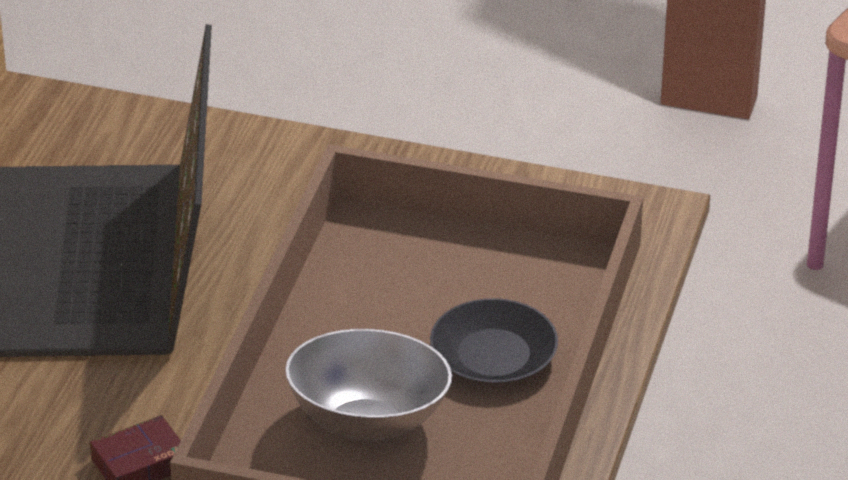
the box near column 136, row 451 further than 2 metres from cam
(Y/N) Y.
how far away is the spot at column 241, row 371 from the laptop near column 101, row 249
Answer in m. 0.31 metres.
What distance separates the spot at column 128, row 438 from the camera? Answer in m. 3.38 metres.
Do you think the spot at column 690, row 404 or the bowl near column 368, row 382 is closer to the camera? The bowl near column 368, row 382.
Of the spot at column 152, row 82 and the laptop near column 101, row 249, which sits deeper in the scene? The spot at column 152, row 82.
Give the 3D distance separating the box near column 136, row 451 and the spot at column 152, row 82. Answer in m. 2.05 metres.
